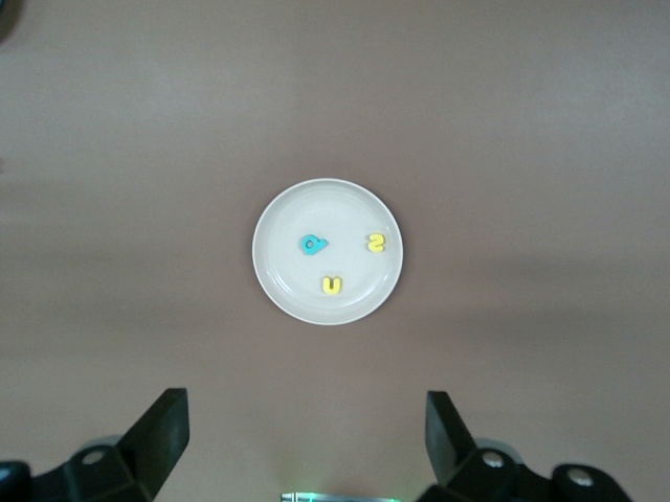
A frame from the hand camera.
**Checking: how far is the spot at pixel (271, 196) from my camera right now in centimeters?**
54.3 cm

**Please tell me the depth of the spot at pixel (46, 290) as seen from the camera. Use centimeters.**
59.5 cm

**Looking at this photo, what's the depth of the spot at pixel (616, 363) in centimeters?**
56.6 cm

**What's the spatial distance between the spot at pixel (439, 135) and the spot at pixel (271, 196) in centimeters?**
23.1 cm

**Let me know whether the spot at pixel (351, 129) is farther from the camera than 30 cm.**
Yes

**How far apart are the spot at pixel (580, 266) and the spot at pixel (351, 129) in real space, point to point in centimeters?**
35.5 cm

